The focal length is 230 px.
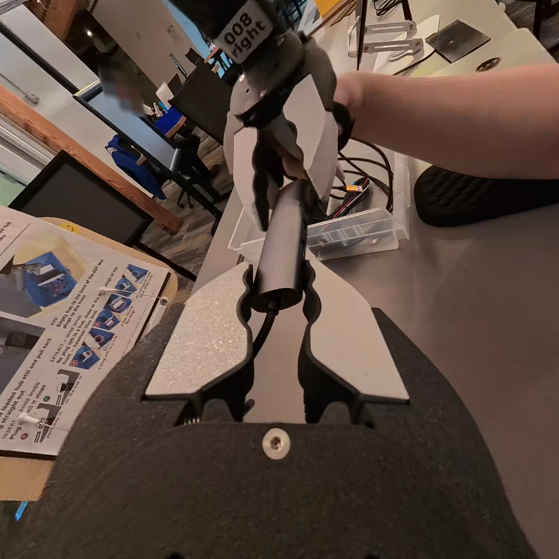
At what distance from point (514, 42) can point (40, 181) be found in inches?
46.10

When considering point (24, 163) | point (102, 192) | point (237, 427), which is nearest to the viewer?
point (237, 427)

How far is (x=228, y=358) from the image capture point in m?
0.072

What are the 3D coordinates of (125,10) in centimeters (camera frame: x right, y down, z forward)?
(-313.4, -549.3, 478.6)

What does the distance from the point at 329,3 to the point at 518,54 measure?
4.964 ft

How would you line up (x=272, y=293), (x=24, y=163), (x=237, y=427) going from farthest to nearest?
(x=24, y=163) → (x=272, y=293) → (x=237, y=427)

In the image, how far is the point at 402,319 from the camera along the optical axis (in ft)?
0.992

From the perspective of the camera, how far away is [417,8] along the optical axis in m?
0.774

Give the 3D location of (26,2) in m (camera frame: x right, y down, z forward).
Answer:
(-4.242, -4.658, 3.939)

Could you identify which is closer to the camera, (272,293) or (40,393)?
(272,293)

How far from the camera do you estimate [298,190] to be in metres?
0.165

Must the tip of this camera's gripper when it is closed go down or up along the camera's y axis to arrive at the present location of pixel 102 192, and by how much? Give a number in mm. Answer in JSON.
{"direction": "up", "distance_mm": 288}

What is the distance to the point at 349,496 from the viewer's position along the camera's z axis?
0.043 meters

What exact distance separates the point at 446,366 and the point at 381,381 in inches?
9.82

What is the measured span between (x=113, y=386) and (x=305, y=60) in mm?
222

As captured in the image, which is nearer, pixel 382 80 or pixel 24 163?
pixel 382 80

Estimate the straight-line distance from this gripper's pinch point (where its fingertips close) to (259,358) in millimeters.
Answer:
298

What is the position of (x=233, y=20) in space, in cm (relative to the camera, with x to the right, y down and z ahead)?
(-3.3, -18.4, 16.7)

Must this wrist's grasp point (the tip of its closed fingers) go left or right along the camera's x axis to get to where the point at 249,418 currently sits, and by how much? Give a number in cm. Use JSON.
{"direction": "left", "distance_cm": 4.5}

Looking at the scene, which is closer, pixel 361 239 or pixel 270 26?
pixel 270 26

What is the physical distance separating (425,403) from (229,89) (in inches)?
69.21

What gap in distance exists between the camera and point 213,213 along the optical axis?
6.779ft

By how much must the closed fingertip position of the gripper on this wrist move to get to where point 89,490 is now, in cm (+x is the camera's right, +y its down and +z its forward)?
(-3.4, 4.8, -10.0)

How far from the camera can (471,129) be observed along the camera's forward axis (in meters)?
0.220

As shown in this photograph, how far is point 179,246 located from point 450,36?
278.4 centimetres

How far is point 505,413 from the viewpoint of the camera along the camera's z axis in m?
0.212

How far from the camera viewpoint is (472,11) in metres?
0.595
